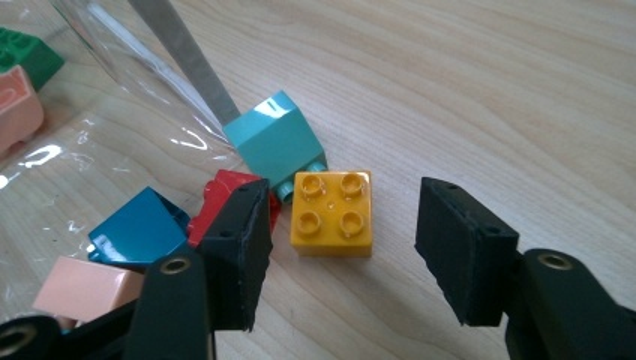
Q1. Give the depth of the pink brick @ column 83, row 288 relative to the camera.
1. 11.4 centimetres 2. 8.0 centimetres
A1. 1

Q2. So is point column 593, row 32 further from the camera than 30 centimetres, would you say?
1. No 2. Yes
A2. 1

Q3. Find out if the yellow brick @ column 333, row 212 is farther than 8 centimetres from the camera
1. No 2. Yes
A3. 2

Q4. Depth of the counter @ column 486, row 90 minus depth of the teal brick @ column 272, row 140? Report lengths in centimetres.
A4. 2.9 centimetres.

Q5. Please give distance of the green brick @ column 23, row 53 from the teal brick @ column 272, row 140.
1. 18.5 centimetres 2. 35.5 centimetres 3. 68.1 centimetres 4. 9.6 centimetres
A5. 1

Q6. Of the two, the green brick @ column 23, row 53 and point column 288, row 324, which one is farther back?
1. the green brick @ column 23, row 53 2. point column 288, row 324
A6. 1

